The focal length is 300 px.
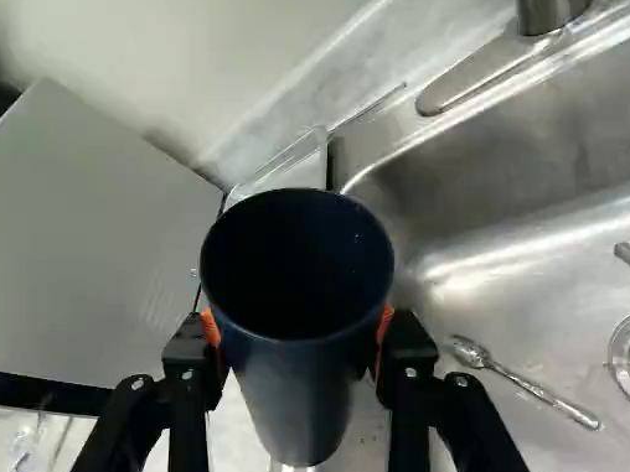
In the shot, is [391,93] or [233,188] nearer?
[391,93]

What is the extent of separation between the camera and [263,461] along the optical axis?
0.266 meters

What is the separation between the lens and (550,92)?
280mm

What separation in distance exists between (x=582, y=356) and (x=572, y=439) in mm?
85

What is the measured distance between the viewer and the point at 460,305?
0.422 meters

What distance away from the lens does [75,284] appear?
317 millimetres

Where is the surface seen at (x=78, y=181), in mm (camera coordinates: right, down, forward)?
(-299, -69, 357)

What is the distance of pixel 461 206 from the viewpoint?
0.394 metres

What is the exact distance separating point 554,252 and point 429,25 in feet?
1.016

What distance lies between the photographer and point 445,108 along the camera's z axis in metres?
0.322

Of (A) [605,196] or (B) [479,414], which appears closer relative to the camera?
(B) [479,414]

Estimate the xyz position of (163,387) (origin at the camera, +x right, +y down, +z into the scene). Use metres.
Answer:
(-0.063, 0.063, 0.117)

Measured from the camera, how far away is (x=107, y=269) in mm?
349

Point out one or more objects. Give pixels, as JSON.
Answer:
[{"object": "dark blue cup", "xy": [310, 388]}, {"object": "clear tray", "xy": [298, 170]}]

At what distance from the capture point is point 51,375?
27.5 cm

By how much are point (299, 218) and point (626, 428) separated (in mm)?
380

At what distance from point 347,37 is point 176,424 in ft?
1.372

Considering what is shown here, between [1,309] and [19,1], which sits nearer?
[1,309]
